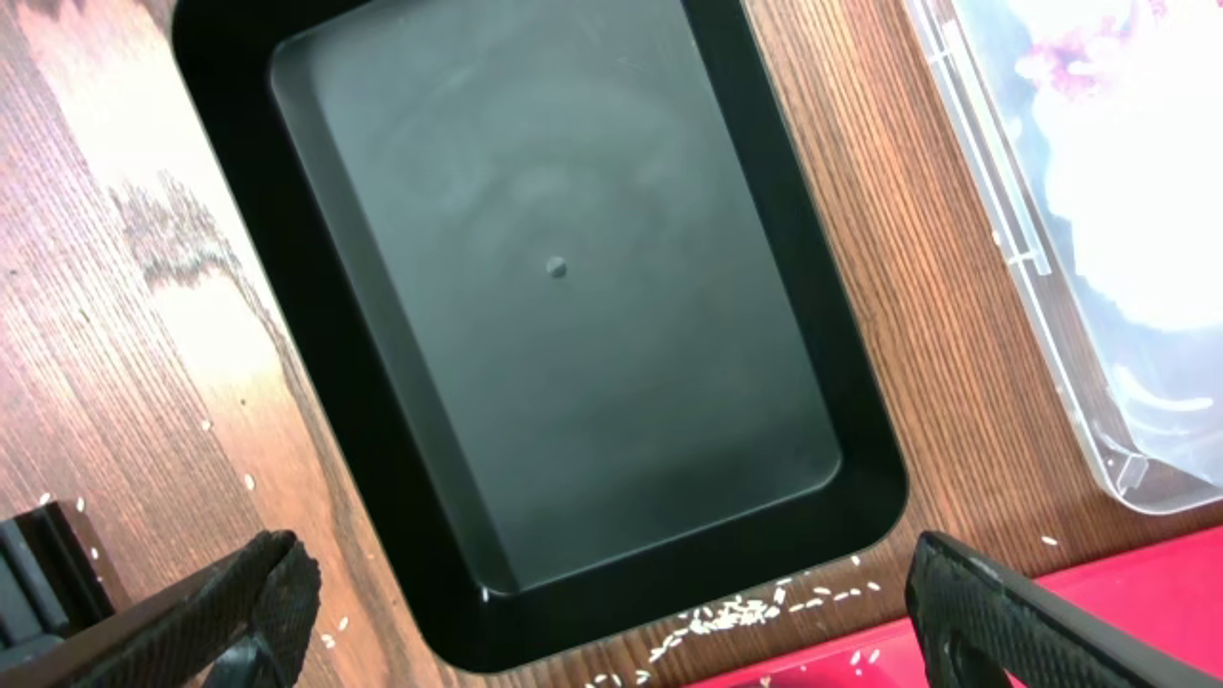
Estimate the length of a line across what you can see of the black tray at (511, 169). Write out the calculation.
True size ≈ 19.2 cm
Edge pixels: (302, 353), (801, 174)
Apparent size = √((801 - 302)² + (353 - 174)²) = 530 px
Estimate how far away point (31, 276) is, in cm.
26.5
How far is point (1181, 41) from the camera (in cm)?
20.9
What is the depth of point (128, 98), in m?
0.255
